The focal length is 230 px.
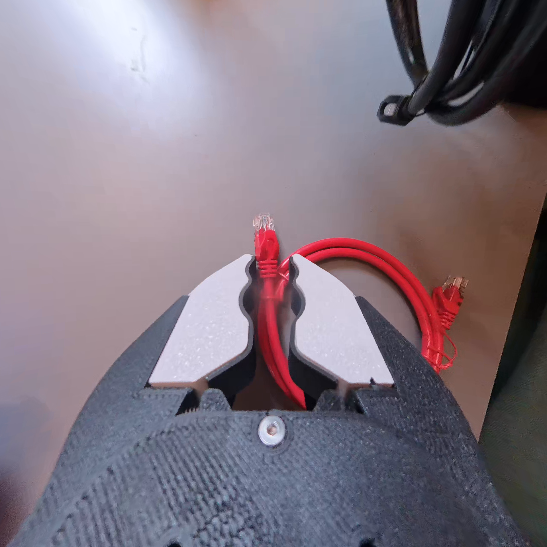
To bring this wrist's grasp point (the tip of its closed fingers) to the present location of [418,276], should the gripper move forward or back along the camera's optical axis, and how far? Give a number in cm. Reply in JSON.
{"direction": "forward", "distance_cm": 2.4}

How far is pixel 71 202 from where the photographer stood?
13.4 cm

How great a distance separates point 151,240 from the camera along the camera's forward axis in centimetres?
14.0

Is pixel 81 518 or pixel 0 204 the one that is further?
pixel 0 204

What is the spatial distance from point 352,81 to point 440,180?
0.100 m

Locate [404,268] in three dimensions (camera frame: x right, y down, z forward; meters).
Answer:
(0.090, -0.003, 0.158)

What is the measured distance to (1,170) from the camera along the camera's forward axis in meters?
0.129

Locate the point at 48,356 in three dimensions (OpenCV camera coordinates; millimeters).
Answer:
(-123, 46, 126)

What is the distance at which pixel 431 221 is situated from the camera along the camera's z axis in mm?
174

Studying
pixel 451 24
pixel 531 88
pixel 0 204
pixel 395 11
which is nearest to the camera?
pixel 451 24

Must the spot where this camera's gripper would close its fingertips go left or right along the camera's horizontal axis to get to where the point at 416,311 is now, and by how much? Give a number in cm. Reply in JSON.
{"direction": "right", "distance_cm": 10.0}

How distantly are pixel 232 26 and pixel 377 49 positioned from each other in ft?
0.360

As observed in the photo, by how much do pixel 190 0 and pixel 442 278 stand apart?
263 millimetres

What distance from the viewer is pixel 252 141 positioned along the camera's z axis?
0.155 meters

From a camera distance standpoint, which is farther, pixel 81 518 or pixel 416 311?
pixel 416 311

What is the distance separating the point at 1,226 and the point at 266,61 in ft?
0.634

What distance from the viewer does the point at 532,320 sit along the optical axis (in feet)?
0.566

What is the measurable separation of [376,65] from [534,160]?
6.17 inches

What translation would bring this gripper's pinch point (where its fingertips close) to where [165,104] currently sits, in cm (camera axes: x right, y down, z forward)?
(-6.9, -9.9, 0.3)

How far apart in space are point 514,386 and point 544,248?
117 millimetres

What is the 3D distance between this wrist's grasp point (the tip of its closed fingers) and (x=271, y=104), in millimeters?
110

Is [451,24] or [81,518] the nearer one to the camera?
[81,518]

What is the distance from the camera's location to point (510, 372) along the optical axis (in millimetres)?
170

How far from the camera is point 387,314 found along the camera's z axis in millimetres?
163

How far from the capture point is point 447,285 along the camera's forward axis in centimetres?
17.0

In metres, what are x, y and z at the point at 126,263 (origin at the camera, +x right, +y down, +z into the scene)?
(-0.088, -0.006, 0.137)

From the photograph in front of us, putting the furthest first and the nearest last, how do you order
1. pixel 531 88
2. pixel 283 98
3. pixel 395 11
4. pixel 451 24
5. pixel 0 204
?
pixel 531 88 > pixel 283 98 > pixel 0 204 > pixel 395 11 > pixel 451 24
